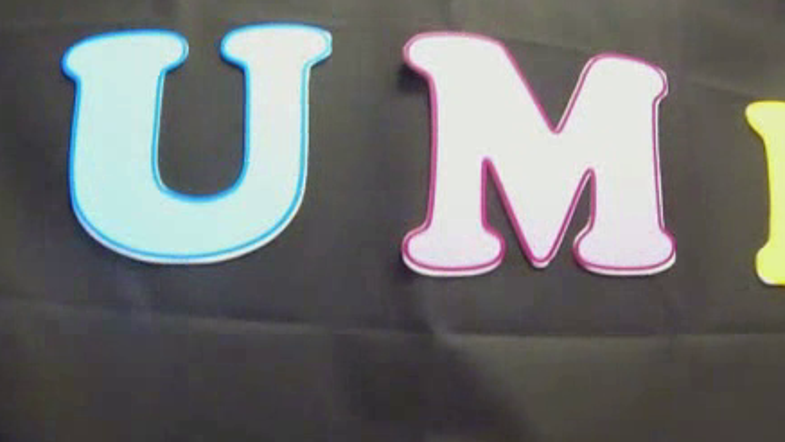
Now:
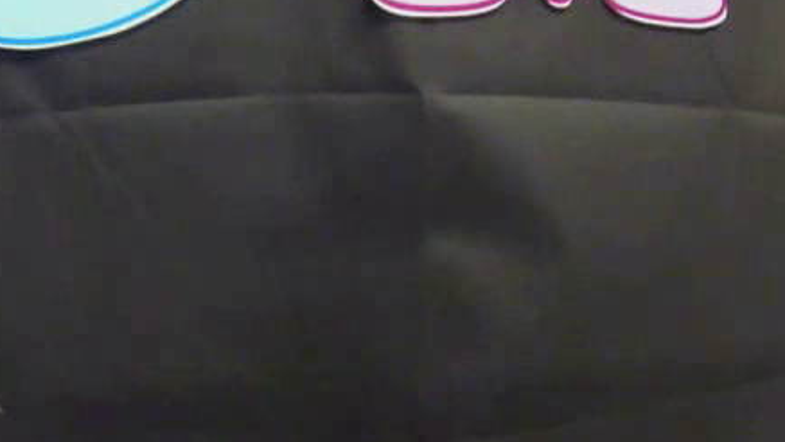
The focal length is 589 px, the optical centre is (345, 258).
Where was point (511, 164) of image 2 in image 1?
[497, 384]
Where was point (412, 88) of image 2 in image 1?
[426, 328]
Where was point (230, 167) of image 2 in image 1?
[286, 374]
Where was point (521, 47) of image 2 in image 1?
[511, 296]
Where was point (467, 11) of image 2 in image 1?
[472, 271]
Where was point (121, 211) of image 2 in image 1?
[194, 395]
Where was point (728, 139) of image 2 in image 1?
[673, 358]
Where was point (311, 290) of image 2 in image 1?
out of view
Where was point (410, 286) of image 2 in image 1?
out of view
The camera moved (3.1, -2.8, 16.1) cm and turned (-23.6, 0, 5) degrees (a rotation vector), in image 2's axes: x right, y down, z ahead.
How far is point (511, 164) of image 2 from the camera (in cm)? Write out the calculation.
Same point in image 1: (497, 384)
Lens distortion: too large to triangulate
Depth ≈ 48.4 cm
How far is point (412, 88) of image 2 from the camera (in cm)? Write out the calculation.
Same point in image 1: (426, 328)
Lens distortion: too large to triangulate
Depth ≈ 45.4 cm
